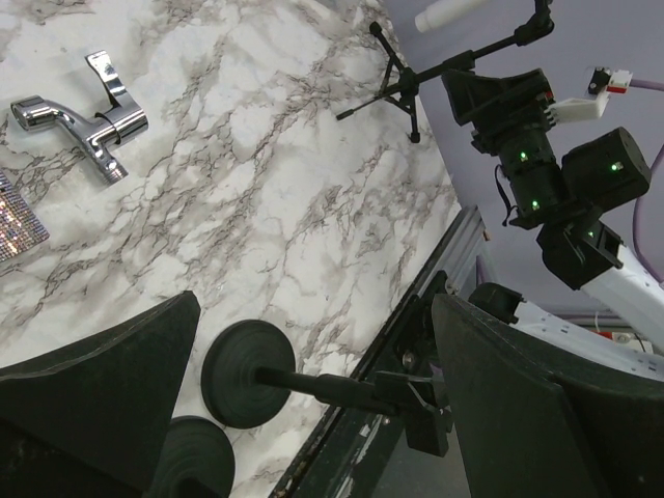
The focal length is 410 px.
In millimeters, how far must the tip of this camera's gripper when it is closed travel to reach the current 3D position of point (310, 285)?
355

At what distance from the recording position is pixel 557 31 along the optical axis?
0.610 meters

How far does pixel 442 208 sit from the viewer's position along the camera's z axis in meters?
0.766

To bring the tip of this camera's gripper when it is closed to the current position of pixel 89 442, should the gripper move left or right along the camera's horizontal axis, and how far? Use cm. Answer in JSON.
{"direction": "left", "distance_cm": 4.4}

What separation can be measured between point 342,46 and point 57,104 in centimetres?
40.4

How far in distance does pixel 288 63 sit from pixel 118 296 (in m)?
0.340

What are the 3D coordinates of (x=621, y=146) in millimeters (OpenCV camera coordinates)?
(278, -104, 389)

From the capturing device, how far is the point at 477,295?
0.606 meters

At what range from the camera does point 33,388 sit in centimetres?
6.9

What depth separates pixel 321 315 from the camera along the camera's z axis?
0.511m

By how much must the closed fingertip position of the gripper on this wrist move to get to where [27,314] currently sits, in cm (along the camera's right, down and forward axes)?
(-21.7, 2.6, 14.4)

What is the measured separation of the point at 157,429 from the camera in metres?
0.115

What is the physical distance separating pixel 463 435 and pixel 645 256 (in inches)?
31.44

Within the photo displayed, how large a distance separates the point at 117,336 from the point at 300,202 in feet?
1.336

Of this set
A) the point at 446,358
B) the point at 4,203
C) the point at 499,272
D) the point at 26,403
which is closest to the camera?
the point at 26,403

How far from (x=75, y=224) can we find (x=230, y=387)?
199 mm

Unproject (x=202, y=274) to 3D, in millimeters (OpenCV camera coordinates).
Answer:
(-129, 20, 397)

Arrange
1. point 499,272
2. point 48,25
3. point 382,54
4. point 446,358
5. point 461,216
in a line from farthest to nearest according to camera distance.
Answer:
point 499,272 → point 461,216 → point 382,54 → point 48,25 → point 446,358

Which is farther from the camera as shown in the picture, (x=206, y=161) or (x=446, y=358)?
(x=206, y=161)

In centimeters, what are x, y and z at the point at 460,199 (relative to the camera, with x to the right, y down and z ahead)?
(26.8, -11.6, 86.7)

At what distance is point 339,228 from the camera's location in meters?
0.550

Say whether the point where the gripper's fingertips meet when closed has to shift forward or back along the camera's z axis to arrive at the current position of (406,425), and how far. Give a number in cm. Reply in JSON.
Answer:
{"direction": "forward", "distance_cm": 13.2}

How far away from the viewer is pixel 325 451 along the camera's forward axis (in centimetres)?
49.8

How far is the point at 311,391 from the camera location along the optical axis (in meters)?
0.351

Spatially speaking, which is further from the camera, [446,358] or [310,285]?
[310,285]

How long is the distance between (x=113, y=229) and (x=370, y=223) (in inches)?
13.93

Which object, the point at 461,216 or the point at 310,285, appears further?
the point at 461,216
